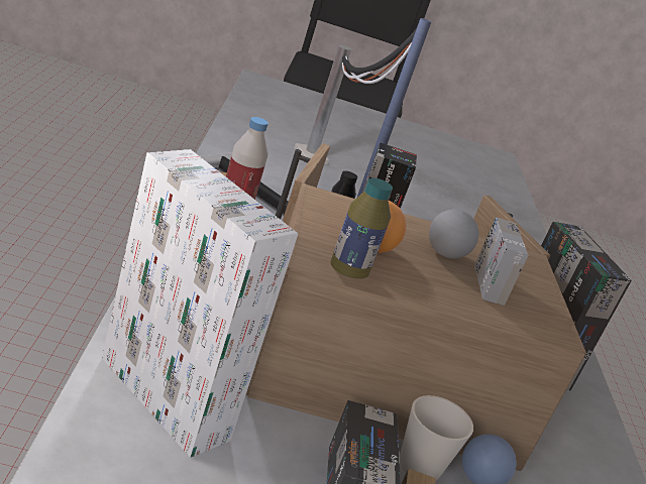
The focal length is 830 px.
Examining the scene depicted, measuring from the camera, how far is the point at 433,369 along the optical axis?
3.380ft

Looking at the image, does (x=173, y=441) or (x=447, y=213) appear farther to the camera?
(x=447, y=213)

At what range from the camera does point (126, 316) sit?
3.245 feet

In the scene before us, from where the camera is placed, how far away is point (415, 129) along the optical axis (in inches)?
88.12

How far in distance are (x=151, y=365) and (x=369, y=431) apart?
0.264 meters

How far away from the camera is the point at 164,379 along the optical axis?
0.954 meters

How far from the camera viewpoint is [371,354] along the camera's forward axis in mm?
1024

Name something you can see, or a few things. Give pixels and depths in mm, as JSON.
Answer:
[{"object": "ball", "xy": [453, 234], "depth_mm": 1090}, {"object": "box", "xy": [195, 296], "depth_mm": 890}, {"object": "bottle", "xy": [249, 157], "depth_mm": 1406}]

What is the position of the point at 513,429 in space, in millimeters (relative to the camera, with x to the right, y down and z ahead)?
(244, 240, 1066)

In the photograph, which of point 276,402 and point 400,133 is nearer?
point 276,402

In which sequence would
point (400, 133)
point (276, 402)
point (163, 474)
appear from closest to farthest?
1. point (163, 474)
2. point (276, 402)
3. point (400, 133)

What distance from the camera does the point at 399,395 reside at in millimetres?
1051

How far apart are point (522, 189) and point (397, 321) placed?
46.23 inches

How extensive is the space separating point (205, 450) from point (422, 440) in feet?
0.839

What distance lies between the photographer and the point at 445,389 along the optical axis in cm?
104.3

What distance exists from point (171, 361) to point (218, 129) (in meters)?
0.962

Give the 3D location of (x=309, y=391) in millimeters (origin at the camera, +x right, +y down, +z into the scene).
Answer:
(-17, 190, 1054)

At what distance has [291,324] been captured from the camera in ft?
3.311
